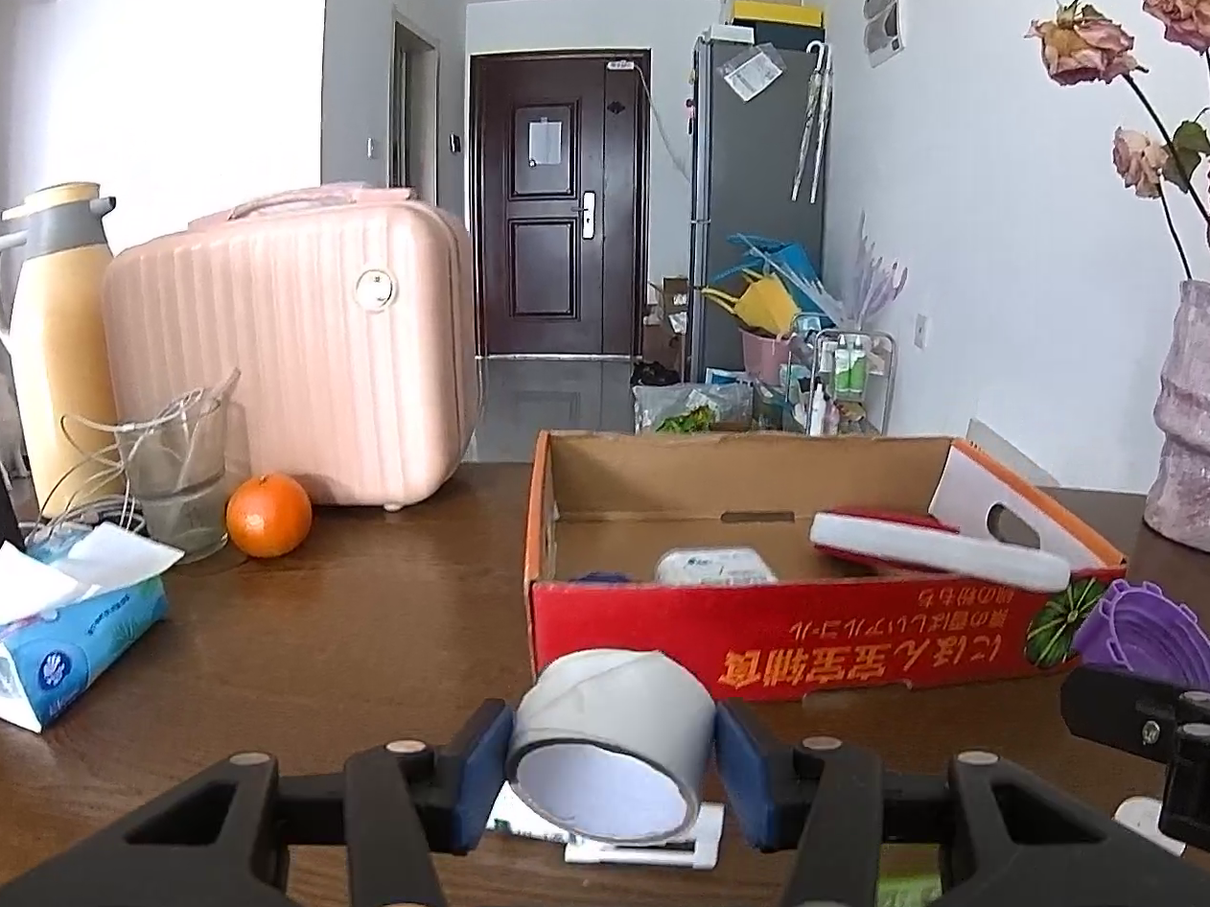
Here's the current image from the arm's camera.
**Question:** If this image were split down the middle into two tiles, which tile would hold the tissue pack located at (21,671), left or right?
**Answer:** left

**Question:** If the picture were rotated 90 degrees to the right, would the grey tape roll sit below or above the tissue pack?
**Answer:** below

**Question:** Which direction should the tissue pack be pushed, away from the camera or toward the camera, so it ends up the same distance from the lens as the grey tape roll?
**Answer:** toward the camera

